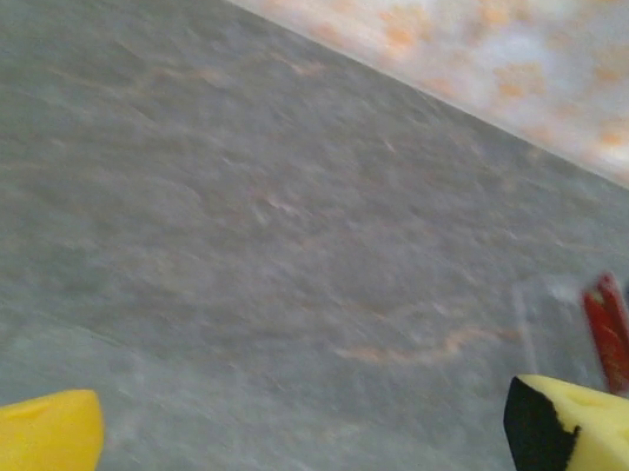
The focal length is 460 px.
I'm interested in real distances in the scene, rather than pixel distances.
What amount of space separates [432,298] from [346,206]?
10.3 centimetres

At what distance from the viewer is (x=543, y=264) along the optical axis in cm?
44.9

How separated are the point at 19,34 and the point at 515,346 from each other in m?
0.47

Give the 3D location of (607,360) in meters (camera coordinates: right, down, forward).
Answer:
(0.228, 0.098, 0.369)

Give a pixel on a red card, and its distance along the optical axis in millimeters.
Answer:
[613,331], 369 millimeters

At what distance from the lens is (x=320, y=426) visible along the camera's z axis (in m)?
0.30

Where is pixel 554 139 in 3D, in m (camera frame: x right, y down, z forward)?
(0.285, -0.114, 0.557)

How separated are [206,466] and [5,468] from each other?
222mm

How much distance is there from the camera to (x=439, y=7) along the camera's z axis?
46.8 centimetres

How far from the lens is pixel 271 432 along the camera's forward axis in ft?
0.93

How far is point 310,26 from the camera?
492 mm

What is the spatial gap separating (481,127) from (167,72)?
339mm

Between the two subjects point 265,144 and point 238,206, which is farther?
point 265,144

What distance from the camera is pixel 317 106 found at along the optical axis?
1.445ft

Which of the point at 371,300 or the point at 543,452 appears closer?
the point at 543,452

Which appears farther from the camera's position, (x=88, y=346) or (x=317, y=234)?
(x=317, y=234)

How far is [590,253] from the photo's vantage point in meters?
0.48

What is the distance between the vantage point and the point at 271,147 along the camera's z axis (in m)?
0.39
